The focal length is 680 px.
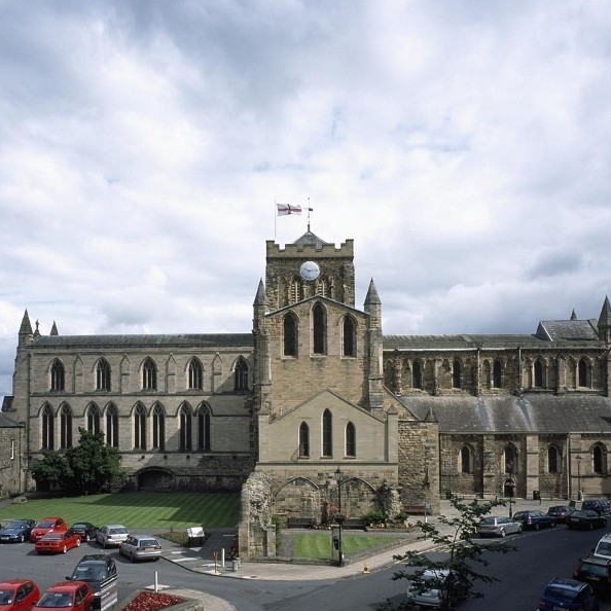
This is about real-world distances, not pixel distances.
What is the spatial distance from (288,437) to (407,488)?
10305 millimetres

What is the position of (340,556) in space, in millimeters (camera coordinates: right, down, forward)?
(1622, 11507, 31173)

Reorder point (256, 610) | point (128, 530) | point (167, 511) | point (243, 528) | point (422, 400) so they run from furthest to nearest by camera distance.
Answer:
1. point (422, 400)
2. point (167, 511)
3. point (128, 530)
4. point (243, 528)
5. point (256, 610)

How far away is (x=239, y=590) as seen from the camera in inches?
1067

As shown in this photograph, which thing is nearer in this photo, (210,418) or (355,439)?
(355,439)

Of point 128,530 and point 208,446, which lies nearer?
point 128,530

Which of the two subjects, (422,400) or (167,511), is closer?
(167,511)

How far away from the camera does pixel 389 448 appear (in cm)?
4292

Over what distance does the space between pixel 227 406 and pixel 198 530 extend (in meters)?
31.4

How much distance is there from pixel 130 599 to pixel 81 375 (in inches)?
1836

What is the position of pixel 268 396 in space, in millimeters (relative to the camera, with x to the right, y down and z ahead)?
(-2530, 6307, 47175)

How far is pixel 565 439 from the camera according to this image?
56.0 m

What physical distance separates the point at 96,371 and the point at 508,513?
4212 centimetres

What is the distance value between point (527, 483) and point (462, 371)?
1107 cm

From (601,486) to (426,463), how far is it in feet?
58.2

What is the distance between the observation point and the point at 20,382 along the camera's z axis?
68.4m

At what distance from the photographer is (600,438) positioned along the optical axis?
183 feet

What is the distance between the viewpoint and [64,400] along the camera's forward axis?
6826 cm

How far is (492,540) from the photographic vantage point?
37850mm

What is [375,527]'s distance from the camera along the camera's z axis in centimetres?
4055

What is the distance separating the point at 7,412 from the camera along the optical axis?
6765cm

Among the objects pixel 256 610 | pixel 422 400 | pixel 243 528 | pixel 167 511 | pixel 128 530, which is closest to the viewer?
pixel 256 610

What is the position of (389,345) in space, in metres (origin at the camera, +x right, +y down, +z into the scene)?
(7.67, 3.63, 62.49)
